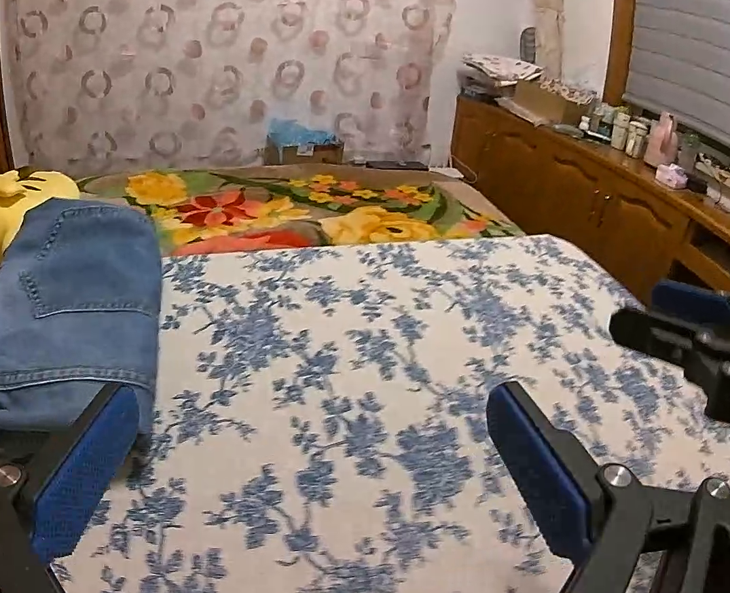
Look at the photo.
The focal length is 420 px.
Question: Give me the depth of pixel (x=379, y=46).
1. 70.9 inches
2. 36.6 inches
Answer: 1

Question: What is the distance between the camera and pixel (x=384, y=294)?
1. 8.1 inches
2. 15.3 inches
Answer: 2

Question: What's the camera depth reading for pixel (x=280, y=261)?
1. 16.0 inches
2. 24.5 inches
Answer: 1

Question: Find the depth of pixel (x=277, y=547).
1. 15.5 inches
2. 7.6 inches
3. 3.7 inches
4. 1.8 inches
Answer: 2

